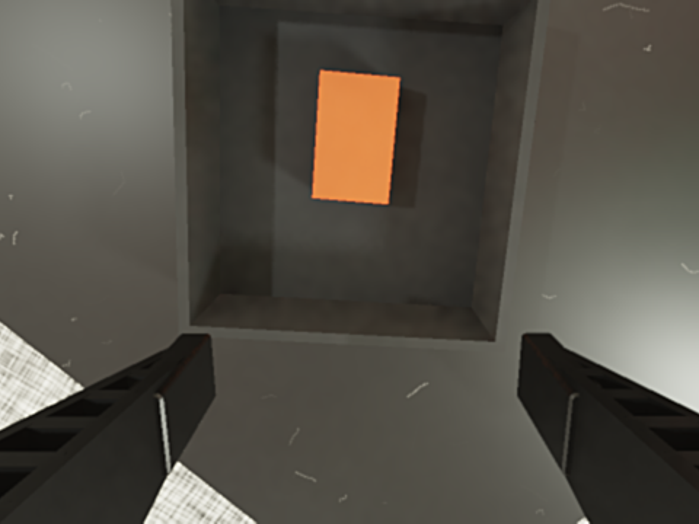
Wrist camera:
3D dist the block at pixel (x=354, y=137) to the spot at pixel (x=364, y=153) (metres) = 0.008
estimated 3D distance, the spot at pixel (x=411, y=275) to the spot at pixel (x=507, y=497) (metres) = 0.144
the spot at pixel (x=610, y=115) z-depth (metres) = 0.235
the block at pixel (x=354, y=137) camera range (metres) = 0.214
dist the spot at pixel (x=634, y=341) to the spot at pixel (x=322, y=3) (metres) = 0.227
true distance the spot at pixel (x=32, y=345) to the spot at pixel (x=610, y=115) (metres) = 0.314
